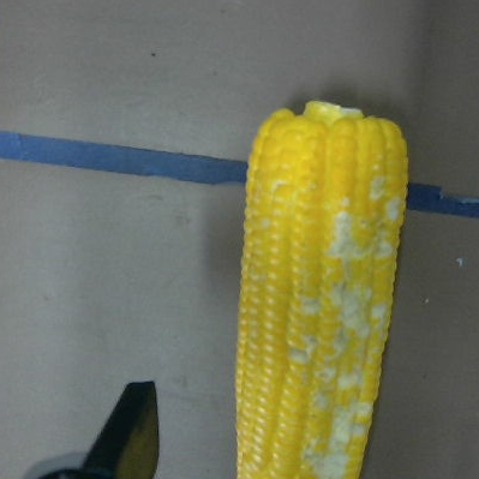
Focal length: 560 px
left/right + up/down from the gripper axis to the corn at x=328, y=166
Aligning the claw with the corn at x=328, y=166 in the gripper frame takes 2 mm right and 65 mm up.
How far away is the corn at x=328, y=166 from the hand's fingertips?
From the end effector fingertips to the corn at x=328, y=166 it is 65 mm.
